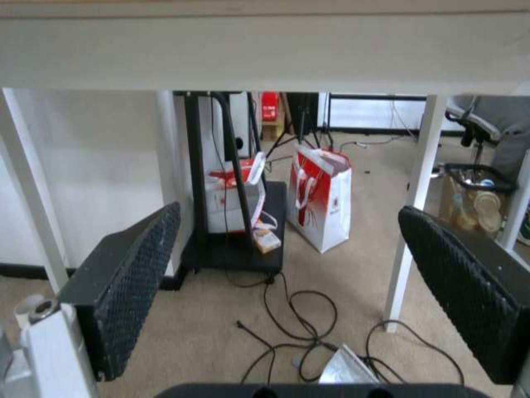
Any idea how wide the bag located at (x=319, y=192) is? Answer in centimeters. 30.2 cm
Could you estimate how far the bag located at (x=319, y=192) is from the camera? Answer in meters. 1.167 m
